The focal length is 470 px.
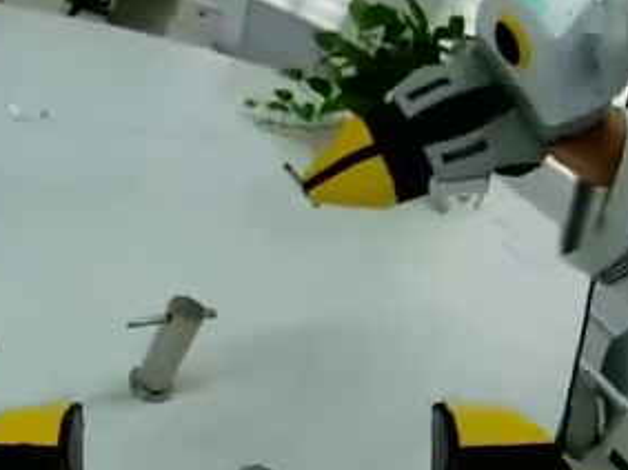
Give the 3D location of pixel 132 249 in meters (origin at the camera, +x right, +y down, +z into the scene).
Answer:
(-0.140, 0.012, 0.345)

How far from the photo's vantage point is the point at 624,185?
0.742 feet

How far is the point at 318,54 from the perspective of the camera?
5.514ft

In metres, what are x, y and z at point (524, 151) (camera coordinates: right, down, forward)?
(0.110, -0.041, 0.223)

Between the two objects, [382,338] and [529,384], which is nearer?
[382,338]

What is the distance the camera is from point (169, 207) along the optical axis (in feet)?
1.39

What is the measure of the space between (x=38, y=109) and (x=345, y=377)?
0.43 m

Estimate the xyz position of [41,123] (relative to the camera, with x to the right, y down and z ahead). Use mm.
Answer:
(-289, -118, 430)

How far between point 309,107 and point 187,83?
241mm

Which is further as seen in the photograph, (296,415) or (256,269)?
(256,269)

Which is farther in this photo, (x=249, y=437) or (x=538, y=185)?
(x=538, y=185)

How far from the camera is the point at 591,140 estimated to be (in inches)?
8.75

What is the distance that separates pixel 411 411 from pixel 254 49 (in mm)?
1318

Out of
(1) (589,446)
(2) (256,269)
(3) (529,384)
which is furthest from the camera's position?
(1) (589,446)

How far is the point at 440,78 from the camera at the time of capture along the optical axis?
24.9 centimetres

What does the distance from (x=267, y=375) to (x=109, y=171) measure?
0.26 meters

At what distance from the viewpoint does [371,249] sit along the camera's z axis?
1.919 feet

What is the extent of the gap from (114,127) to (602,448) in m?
1.34

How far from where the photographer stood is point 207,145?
1.999ft

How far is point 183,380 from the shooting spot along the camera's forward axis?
0.875 feet

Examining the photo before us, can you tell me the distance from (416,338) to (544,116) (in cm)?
29.6

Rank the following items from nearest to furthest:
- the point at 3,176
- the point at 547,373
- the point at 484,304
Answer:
the point at 3,176, the point at 547,373, the point at 484,304

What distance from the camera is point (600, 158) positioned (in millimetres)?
226
